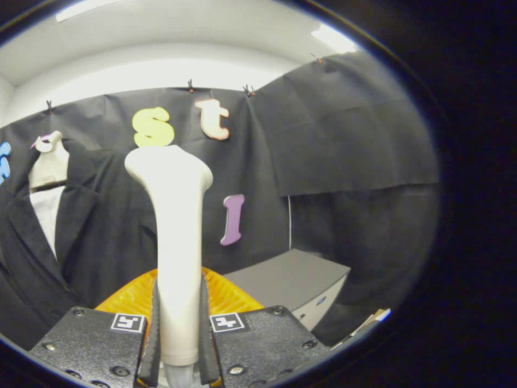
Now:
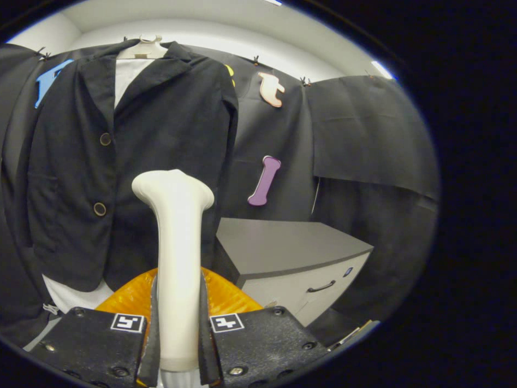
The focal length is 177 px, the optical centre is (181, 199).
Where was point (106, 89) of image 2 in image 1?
[42, 244]
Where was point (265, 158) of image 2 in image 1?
[226, 200]
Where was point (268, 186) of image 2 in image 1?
[238, 222]
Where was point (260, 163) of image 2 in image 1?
[222, 207]
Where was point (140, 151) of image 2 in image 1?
[97, 294]
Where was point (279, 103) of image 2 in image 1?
[226, 133]
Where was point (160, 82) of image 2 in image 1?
[78, 232]
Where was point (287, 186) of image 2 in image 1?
[257, 215]
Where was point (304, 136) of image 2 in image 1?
[262, 157]
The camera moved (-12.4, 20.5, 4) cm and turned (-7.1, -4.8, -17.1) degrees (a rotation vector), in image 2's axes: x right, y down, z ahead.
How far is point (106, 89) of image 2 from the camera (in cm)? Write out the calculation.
Same point in image 1: (42, 244)
Lens distortion: too large to triangulate
Depth by eye: about 22.3 cm
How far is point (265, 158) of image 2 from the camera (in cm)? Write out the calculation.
Same point in image 1: (226, 200)
Lens distortion: too large to triangulate
Depth by eye: about 81.0 cm
